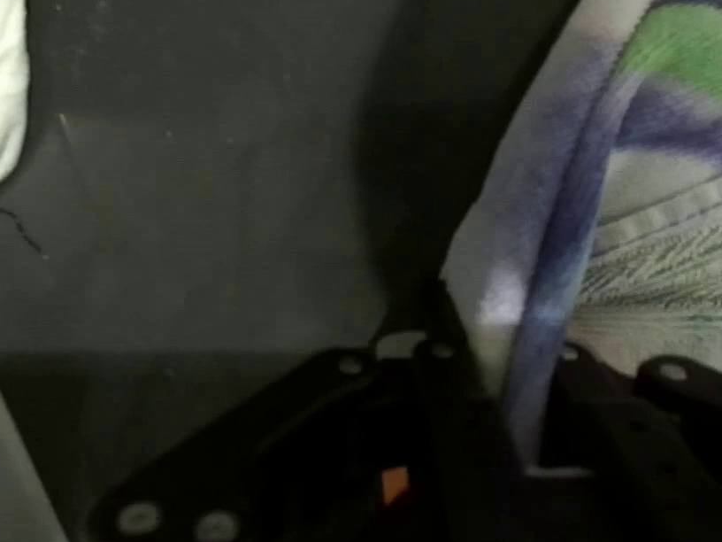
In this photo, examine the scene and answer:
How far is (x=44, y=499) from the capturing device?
19.3 cm

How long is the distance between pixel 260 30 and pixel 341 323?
0.263 ft

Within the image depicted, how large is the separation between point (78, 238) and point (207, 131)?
4.7 cm

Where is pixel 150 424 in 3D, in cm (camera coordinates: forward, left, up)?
(18.8, 6.1, -4.4)

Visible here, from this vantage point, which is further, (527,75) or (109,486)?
(109,486)

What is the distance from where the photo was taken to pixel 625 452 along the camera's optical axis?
0.303ft

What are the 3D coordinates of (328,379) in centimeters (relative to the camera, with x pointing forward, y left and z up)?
(11.6, 0.6, -1.9)

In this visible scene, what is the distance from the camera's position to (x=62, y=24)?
0.549 feet

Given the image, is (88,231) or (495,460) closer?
(495,460)

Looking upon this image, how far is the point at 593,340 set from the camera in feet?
0.49

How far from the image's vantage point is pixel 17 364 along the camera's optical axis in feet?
0.61

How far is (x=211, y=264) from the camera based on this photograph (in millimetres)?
178

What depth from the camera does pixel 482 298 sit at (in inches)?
5.17

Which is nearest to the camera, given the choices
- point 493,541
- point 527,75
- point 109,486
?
point 493,541

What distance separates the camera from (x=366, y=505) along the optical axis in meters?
0.12

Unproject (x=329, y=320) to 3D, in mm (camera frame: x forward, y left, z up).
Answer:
(180, 9, -14)

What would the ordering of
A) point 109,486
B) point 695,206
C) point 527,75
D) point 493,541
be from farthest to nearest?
point 109,486
point 527,75
point 695,206
point 493,541

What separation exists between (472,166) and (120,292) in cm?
10.3

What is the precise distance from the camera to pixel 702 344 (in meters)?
0.14

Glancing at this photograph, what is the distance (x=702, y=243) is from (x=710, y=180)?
13 millimetres

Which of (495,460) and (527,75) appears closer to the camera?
(495,460)

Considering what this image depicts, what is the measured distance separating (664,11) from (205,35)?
10.8 cm

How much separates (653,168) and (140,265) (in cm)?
13.1
